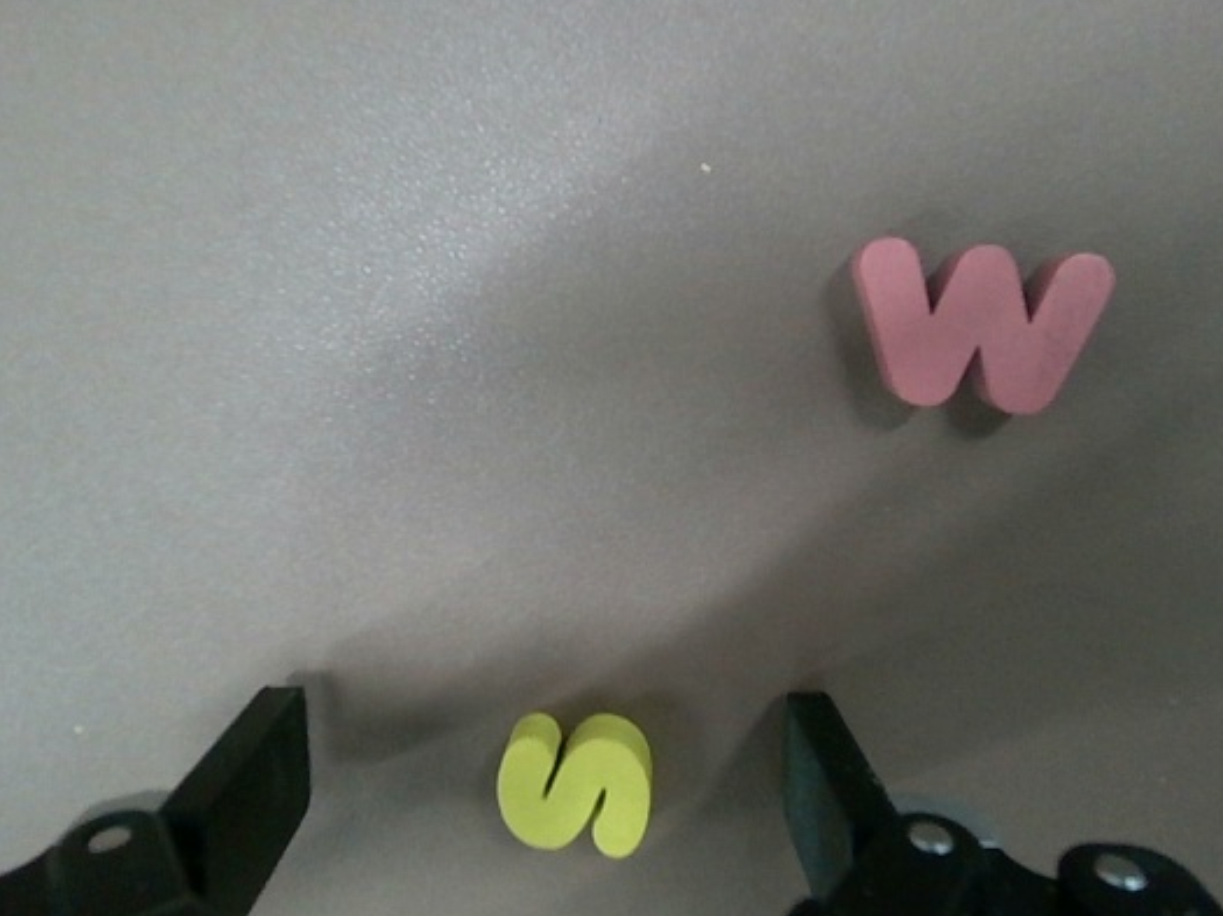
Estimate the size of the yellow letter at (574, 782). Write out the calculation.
Physical span ≈ 2.4 cm
Opposite edges: (500, 776), (651, 789)
Apparent span = sqrt((651 - 500)^2 + (789 - 776)^2) = 152 px
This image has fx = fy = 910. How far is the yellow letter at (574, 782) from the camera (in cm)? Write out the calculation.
Depth = focal length * physical span / apparent span = 910 * 2.4 / 152 = 14.4 cm
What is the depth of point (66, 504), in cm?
15.4
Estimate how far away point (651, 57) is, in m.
0.138
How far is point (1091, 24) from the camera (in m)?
0.133
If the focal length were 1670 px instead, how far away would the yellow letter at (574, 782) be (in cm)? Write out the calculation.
Depth = focal length * physical span / apparent span = 1670 * 2.4 / 152 = 26.4 cm
